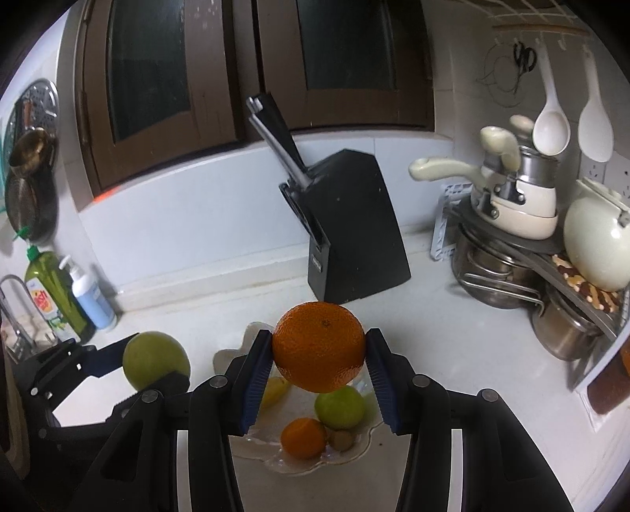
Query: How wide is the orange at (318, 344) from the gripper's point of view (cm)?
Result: ~4.3 cm
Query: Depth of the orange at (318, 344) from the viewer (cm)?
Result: ~10.2 cm
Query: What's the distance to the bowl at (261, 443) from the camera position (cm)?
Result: ~19.8 cm
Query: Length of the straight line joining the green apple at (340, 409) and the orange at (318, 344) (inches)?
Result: ~5.6 in
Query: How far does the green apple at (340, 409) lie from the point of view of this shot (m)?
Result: ~0.202 m
